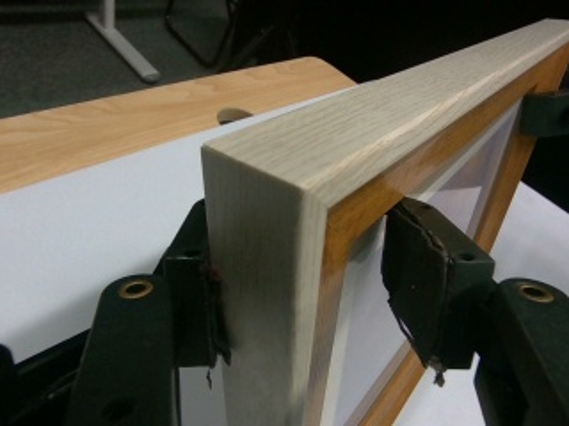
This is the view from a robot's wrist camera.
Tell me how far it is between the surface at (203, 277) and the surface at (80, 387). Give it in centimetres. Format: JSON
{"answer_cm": 3.0}
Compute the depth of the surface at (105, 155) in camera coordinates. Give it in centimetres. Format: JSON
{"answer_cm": 32.2}
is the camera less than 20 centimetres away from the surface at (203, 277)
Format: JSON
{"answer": true}
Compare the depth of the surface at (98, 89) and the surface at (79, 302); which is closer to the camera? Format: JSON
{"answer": "surface at (79, 302)"}
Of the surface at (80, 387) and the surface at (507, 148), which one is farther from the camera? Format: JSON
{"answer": "surface at (507, 148)"}
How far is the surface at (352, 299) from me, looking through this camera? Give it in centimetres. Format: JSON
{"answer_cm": 9.5}
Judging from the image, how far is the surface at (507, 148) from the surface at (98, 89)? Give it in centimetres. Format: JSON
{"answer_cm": 135.6}
